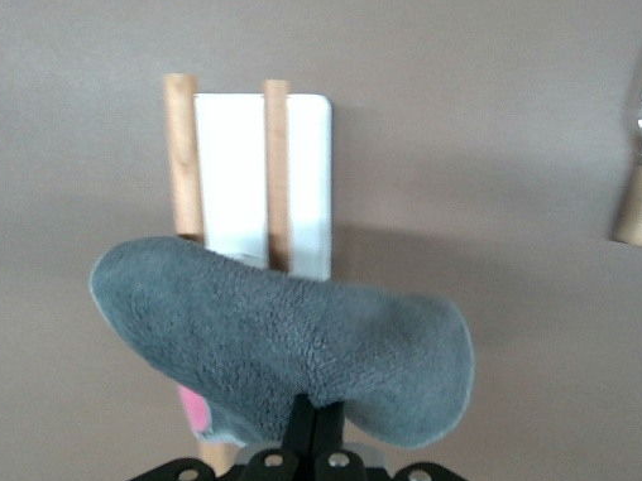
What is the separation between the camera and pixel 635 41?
1.129 feet

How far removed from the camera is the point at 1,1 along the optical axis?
13.82 inches

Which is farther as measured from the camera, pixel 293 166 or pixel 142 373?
pixel 142 373

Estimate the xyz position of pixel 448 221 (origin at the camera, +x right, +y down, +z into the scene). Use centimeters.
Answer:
(9.9, -1.5, 37.6)

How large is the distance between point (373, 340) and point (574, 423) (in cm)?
35.2

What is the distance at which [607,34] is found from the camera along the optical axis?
344 millimetres

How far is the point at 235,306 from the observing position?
161 mm

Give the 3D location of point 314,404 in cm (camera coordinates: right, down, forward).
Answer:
(-0.2, 5.1, 15.0)

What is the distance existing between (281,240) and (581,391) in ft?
0.999

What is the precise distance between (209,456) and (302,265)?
0.148m

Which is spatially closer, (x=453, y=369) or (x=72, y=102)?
(x=453, y=369)

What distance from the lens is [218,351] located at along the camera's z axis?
6.33 inches

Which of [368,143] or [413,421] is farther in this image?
[368,143]

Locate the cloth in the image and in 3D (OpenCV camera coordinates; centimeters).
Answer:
[288, 351], at (-1.0, 3.4, 15.1)

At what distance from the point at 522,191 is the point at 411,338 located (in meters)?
0.255

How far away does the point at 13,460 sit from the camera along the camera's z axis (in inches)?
16.80

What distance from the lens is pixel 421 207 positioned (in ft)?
1.226

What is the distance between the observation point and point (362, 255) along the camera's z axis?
38.3 cm
